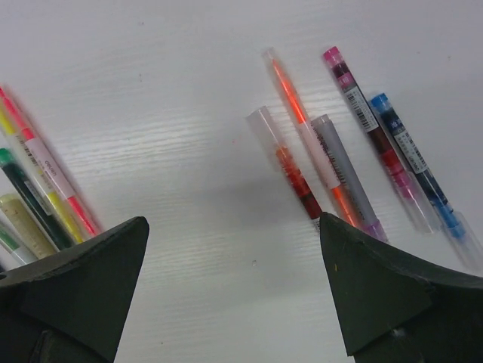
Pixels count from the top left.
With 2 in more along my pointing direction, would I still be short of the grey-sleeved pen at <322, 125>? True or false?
True
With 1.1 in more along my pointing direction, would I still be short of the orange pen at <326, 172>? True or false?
True
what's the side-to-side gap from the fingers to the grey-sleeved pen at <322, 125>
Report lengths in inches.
Right: 2.3 in
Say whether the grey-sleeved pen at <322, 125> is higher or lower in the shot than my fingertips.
Higher
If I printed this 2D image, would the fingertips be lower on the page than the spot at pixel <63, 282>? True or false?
False
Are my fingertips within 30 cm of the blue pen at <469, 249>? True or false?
True
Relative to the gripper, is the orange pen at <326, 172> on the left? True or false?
False
